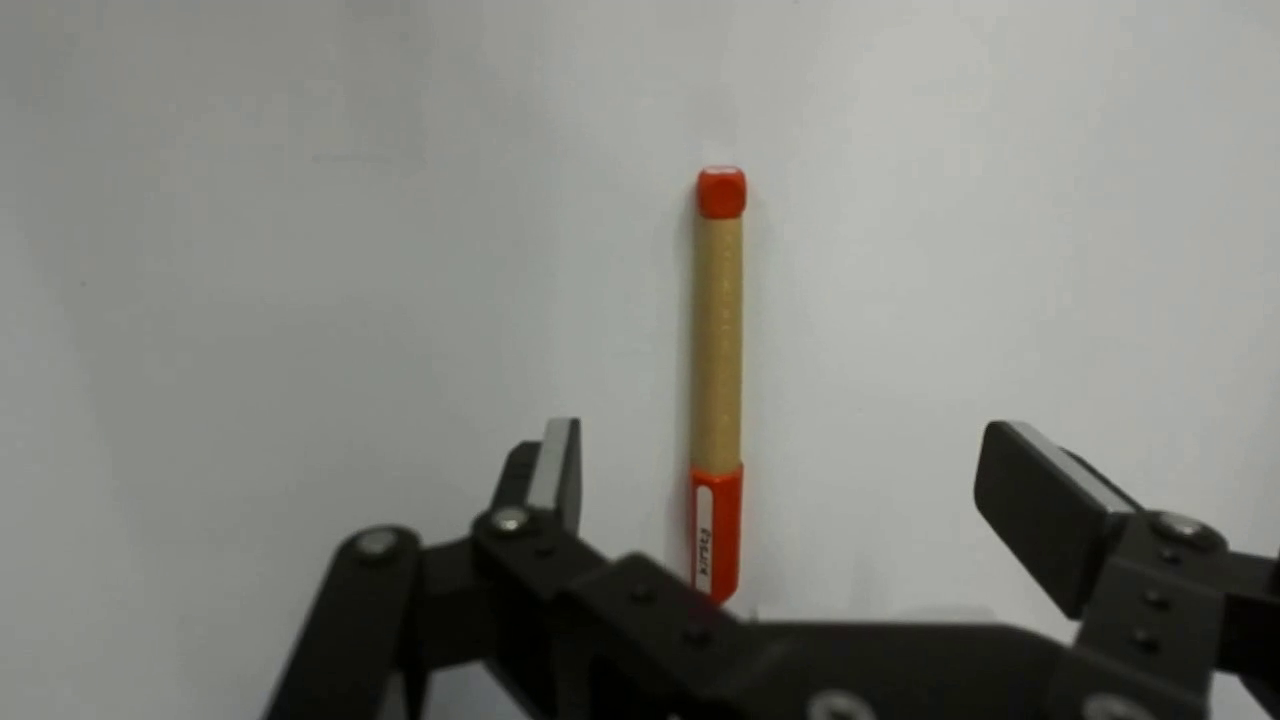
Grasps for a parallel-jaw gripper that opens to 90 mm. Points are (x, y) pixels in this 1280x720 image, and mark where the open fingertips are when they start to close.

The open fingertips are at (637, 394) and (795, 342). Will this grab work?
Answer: Yes

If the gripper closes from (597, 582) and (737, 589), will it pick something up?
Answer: No

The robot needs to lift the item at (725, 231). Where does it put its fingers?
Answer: [[653, 393], [776, 390]]

